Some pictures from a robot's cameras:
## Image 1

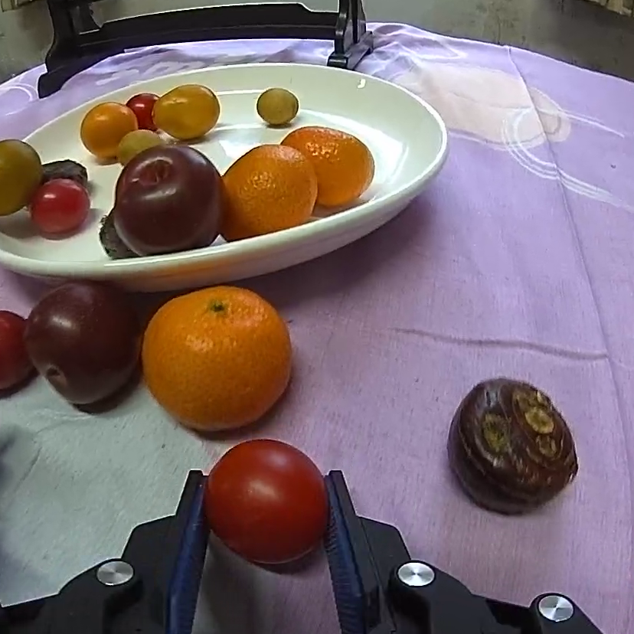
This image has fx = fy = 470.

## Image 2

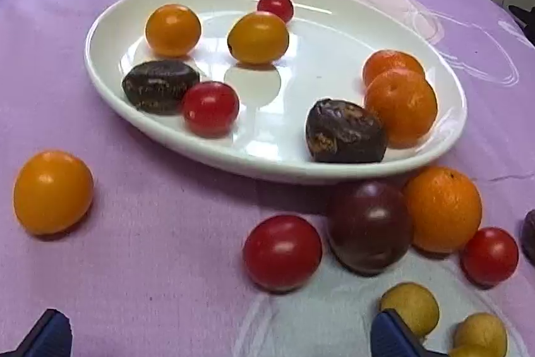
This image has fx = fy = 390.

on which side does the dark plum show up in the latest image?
right
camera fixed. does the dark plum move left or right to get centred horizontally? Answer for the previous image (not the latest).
right
